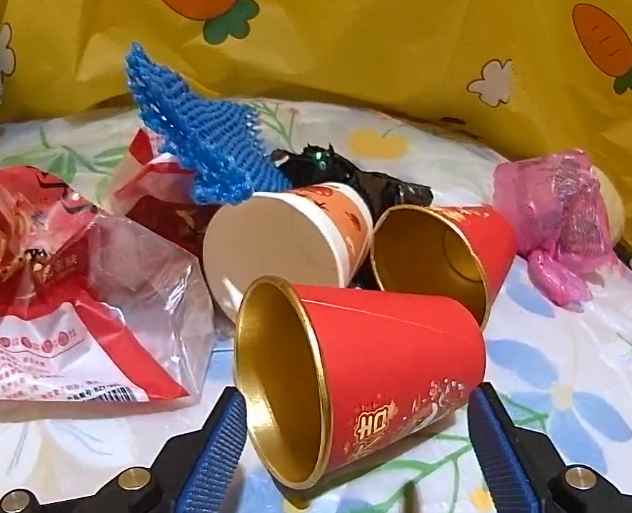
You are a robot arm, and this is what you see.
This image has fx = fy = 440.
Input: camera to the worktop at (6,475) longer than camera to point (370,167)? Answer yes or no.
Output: No.
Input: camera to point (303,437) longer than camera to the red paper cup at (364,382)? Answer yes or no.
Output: Yes.
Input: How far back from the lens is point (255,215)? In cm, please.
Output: Approximately 18.7 cm.
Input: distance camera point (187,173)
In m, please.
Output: Approximately 0.218 m.
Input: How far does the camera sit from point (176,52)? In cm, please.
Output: Approximately 43.6 cm.
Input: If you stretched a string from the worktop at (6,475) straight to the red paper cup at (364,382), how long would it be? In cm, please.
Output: Approximately 14.3 cm.
